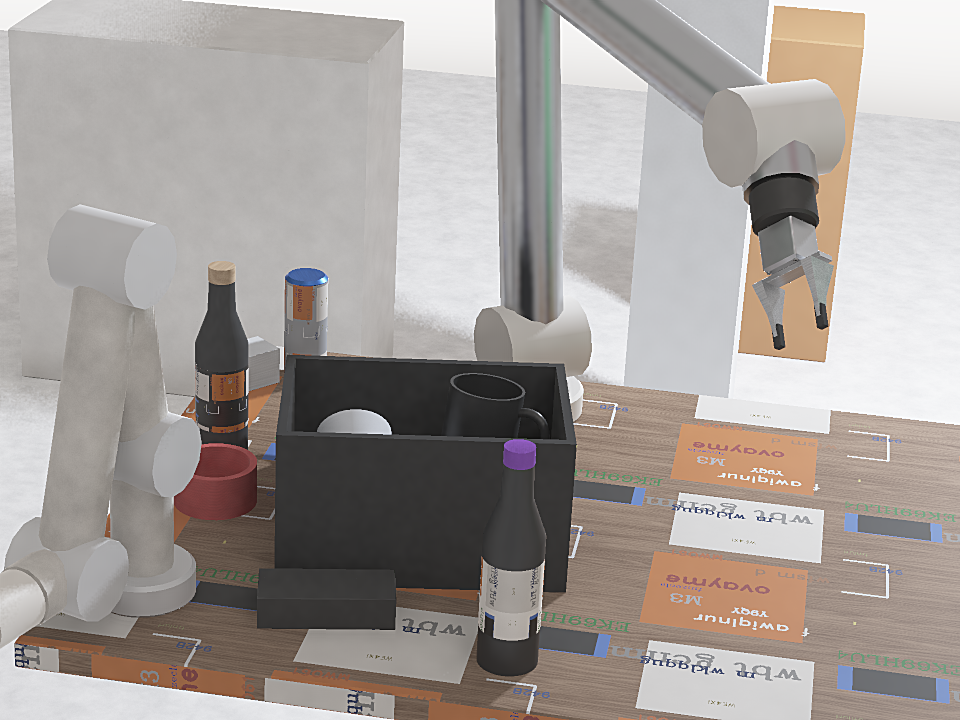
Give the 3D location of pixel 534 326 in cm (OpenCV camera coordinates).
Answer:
(6.4, -4.0, 253.4)

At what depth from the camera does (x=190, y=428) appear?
6.877ft

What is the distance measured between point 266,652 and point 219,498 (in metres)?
0.278

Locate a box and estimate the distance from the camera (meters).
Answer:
[326,599], 2.109 meters

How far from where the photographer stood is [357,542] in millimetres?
2183

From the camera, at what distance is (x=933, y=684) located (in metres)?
2.083

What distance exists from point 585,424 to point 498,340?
0.501 feet

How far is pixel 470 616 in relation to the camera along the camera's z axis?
2160mm

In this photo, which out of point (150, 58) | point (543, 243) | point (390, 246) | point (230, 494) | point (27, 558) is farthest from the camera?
point (390, 246)

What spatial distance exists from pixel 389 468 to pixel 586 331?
486 mm

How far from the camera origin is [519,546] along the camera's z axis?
2.004 m

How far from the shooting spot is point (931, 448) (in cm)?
257.3

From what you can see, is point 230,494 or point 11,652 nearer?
point 230,494

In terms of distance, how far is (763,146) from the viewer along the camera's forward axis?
2128 mm

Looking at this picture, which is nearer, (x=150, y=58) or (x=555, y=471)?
(x=555, y=471)

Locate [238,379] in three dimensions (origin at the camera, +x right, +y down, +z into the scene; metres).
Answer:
(-0.271, 0.022, 2.410)

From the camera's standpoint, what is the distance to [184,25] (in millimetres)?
4324

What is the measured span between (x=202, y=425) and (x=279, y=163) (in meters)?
1.886
